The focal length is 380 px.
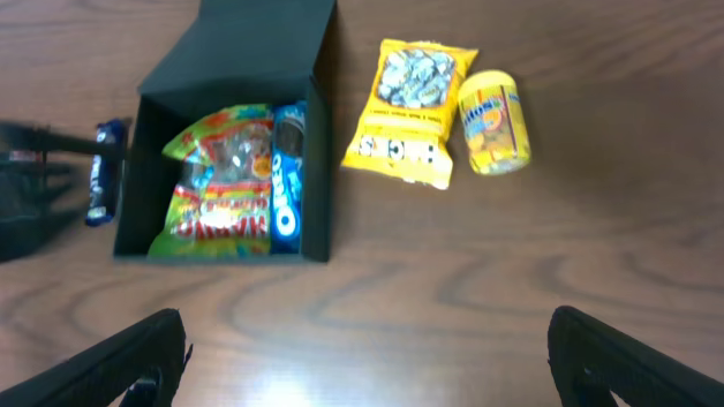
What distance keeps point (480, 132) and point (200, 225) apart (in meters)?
0.309

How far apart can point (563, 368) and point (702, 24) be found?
48.6 centimetres

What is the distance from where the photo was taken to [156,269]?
43.5cm

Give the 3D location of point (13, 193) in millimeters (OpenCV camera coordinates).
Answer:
(-167, -5, 177)

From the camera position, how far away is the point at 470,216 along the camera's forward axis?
1.264 feet

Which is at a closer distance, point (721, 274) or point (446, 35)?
point (721, 274)

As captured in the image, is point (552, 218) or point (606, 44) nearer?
point (552, 218)

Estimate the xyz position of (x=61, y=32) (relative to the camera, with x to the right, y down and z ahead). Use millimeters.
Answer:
(-459, -261, 562)

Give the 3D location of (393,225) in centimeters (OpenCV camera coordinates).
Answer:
(3.4, 2.3, 39.8)

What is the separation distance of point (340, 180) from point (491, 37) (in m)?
0.241

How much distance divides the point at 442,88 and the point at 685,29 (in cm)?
26.5

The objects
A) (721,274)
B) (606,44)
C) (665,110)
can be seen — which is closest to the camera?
(721,274)

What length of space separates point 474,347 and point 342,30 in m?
0.396

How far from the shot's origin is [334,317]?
0.386m

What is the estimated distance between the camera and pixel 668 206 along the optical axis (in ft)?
1.160

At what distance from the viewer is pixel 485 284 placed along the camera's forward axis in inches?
14.44

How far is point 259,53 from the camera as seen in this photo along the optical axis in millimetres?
410

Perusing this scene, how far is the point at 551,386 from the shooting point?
33.6 centimetres

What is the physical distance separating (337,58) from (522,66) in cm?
21.7

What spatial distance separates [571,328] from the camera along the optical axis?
0.283 ft

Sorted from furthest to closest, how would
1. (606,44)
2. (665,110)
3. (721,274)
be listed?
1. (606,44)
2. (665,110)
3. (721,274)

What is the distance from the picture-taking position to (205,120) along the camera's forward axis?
0.432 m
